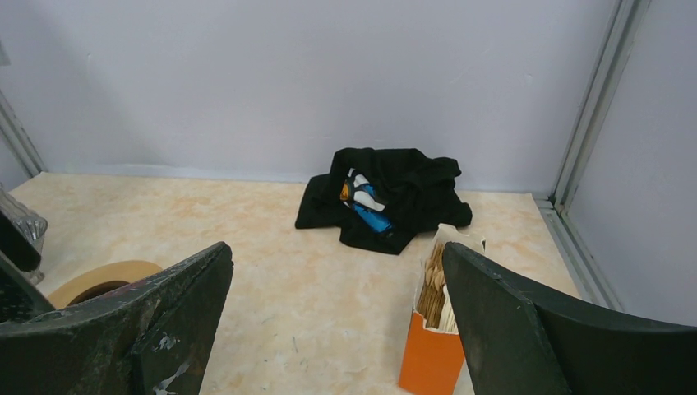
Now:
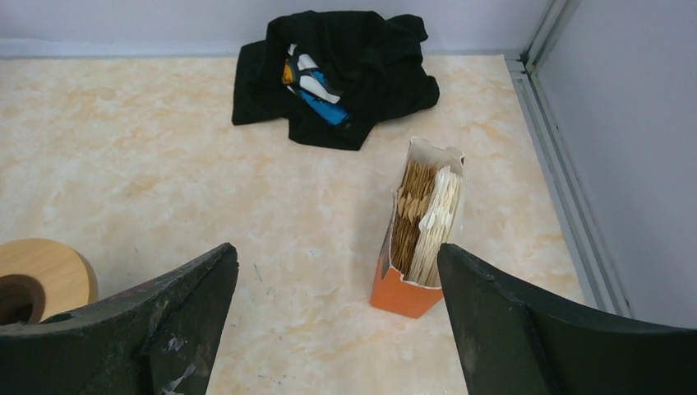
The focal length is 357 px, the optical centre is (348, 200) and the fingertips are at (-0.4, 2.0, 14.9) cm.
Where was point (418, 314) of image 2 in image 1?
[448, 391]
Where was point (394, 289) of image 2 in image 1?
[419, 345]
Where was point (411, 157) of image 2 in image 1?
[438, 241]
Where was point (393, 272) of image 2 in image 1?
[416, 318]
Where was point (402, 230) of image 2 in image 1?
[429, 298]
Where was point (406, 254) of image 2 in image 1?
[433, 321]
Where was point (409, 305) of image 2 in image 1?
[437, 375]
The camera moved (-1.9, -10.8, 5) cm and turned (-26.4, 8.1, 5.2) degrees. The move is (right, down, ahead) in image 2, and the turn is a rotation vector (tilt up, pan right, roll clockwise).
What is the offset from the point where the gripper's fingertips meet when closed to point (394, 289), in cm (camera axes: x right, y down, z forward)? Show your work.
In image 1: (419, 345)
Lens distortion: small
With the camera's turn undone = (419, 345) rotated by (26.4, -8.1, -5.2) degrees = (368, 168)
Disparity in y = 168 - 289 = -121 px
Pixels from centre = 168 - 200 = -32 px
Depth = (focal length · move down - pixels from centre · move ahead) / disparity = (357 · (-10.8) - (-32) · 5) / (-121) = (-3855.6 - (-160)) / (-121) = -3695.6 / (-121) = 30.5 cm
Right of the camera = (x - centre x) · depth / focal length = (394 - 348) · 30.5 / 357 = 3.9 cm
Down from the camera = (y - centre y) · depth / focal length = (289 - 200) · 30.5 / 357 = 7.6 cm
Offset = (right, down, depth) - fingertips = (3.9, 7.6, 30.5) - (-0.4, 2.0, 14.9) = (4.3, 5.6, 15.6) cm
Between the fingers? no
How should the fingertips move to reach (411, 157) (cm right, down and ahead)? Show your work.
In image 1: (438, 241)
Lens distortion: small
With the camera's turn undone = (438, 241) rotated by (26.4, -8.1, -5.2) degrees = (384, 66)
Disparity in y = 66 - 157 = -91 px
Pixels from centre = 66 - 200 = -134 px
Depth = (focal length · move down - pixels from centre · move ahead) / disparity = (357 · (-10.8) - (-134) · 5) / (-91) = (-3855.6 - (-670)) / (-91) = -3185.6 / (-91) = 35.0 cm
Right of the camera = (x - centre x) · depth / focal length = (411 - 348) · 35.0 / 357 = 6.2 cm
Down from the camera = (y - centre y) · depth / focal length = (157 - 200) · 35.0 / 357 = -4.2 cm
Offset = (right, down, depth) - fingertips = (6.2, -4.2, 35.0) - (-0.4, 2.0, 14.9) = (6.6, -6.2, 20.1) cm
Between the fingers? no
